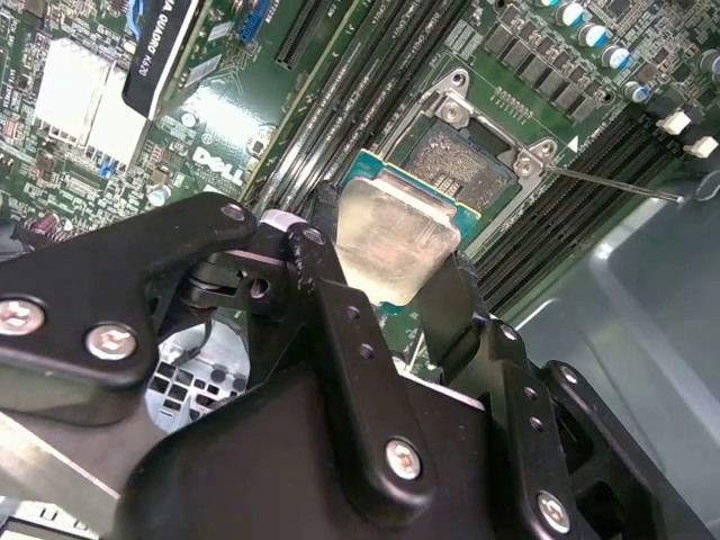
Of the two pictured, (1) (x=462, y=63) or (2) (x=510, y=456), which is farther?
(1) (x=462, y=63)

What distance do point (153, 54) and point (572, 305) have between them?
0.737 feet

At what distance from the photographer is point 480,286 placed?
10.18 inches

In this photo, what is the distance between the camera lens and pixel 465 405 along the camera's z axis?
0.296ft

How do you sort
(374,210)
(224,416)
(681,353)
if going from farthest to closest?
(681,353)
(374,210)
(224,416)

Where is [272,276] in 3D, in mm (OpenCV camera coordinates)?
(-20, 2, 106)

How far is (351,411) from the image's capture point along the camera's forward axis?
0.07 m

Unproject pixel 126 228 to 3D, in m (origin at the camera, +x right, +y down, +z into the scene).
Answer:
(-0.042, -0.007, 0.081)

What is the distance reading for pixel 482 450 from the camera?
0.08 metres

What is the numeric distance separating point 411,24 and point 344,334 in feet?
0.51

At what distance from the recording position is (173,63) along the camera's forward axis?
130 mm

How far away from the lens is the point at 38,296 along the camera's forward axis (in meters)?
0.06

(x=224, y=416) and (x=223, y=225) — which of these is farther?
(x=223, y=225)

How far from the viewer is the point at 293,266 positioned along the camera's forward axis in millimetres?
103

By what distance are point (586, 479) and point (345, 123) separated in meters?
0.17

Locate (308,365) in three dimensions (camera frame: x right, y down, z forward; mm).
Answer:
(-9, 17, 79)

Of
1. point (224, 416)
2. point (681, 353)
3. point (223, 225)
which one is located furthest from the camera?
point (681, 353)

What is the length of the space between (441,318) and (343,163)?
108 mm

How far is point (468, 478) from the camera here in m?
0.07

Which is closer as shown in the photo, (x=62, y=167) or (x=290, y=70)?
(x=290, y=70)

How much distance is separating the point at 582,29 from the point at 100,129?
216 mm

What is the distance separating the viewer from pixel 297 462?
61 millimetres

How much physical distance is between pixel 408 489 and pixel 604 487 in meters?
0.06
